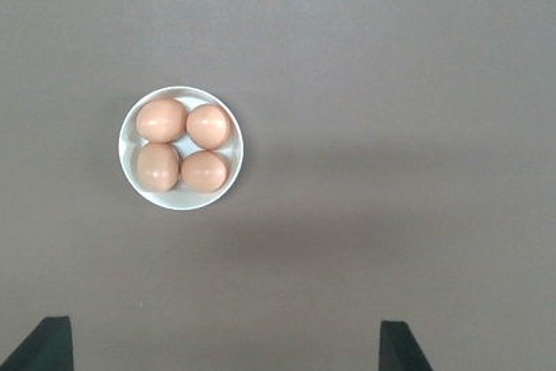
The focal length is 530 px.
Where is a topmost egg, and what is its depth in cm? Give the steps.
Location: (161, 118)
Edge pixels: (137, 120), (186, 120)
Apparent size = 186 − 137 = 49 px
Actual size ≈ 4.5 cm
Distance from the camera = focal length × actual size / apparent size = 530 × 4.5 / 49 = 48.7 cm
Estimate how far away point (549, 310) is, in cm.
56.8
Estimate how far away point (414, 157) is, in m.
0.55
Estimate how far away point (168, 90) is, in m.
0.50
